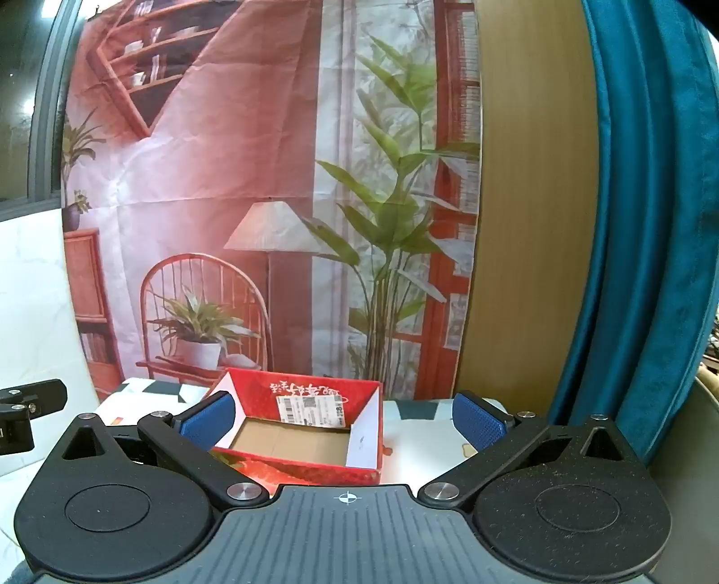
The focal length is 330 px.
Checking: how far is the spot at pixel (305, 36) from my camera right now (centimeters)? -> around 59.7 cm
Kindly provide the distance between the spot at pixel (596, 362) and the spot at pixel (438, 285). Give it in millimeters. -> around 426 mm
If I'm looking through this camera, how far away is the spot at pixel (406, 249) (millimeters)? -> around 772 mm
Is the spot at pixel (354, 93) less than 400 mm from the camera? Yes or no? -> no
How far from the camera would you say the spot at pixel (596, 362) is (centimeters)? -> around 45.3 cm
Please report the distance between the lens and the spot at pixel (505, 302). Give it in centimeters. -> around 74.6 cm
